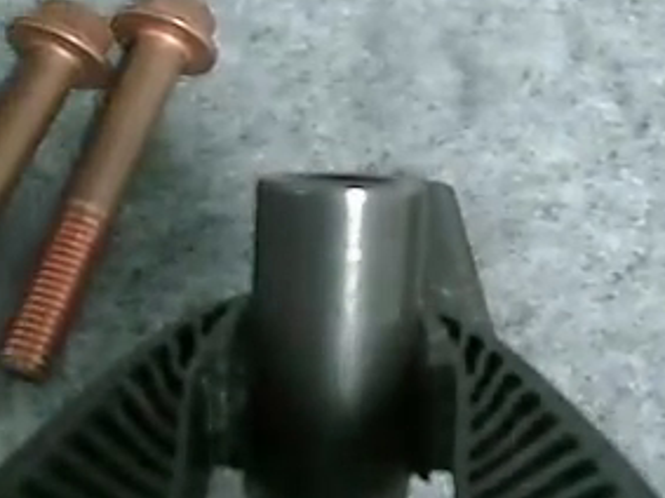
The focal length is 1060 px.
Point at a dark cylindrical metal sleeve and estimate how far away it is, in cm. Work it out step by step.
Pixel: (332, 327)
Endpoints: (245, 346), (421, 349)
Size in pixels = sqrt((421 - 245)**2 + (349 - 346)**2) = 176 px
Physical size ~ 1.9 cm
Depth = focal length * physical size / size in pixels = 1060 * 1.9 / 176 = 11.4 cm
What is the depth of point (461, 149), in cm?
20.1
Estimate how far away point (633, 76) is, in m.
0.217
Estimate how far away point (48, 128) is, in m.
0.186
